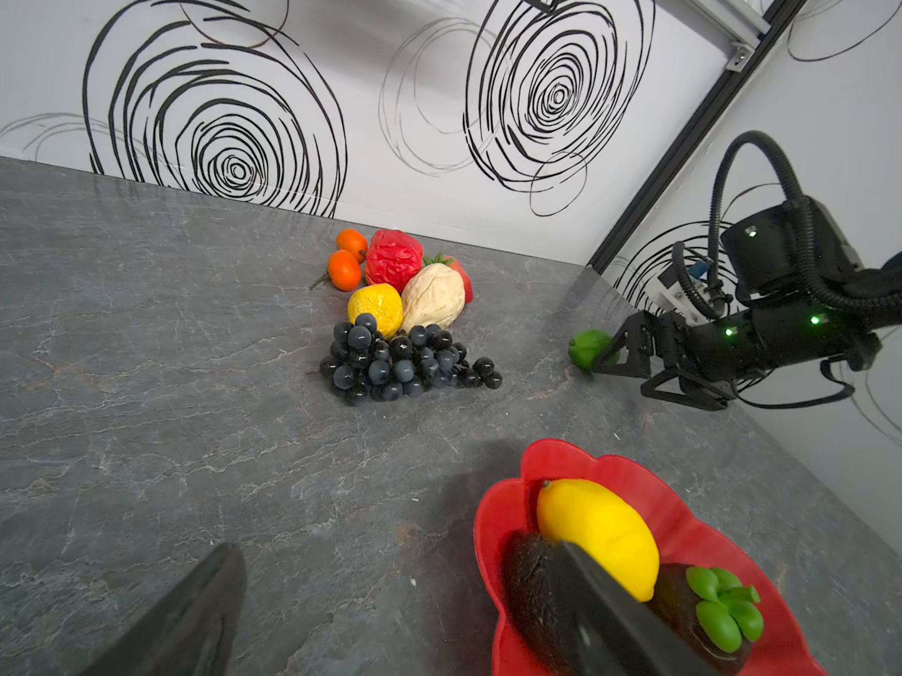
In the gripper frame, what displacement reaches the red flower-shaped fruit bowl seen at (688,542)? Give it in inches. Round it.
right 9 inches, down 7 inches, forward 5 inches
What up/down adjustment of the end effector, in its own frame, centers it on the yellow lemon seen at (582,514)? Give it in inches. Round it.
down 5 inches
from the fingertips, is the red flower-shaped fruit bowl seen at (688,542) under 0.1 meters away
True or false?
false
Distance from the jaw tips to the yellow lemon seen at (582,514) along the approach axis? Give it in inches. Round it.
4 inches
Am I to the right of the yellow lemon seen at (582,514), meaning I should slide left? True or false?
false
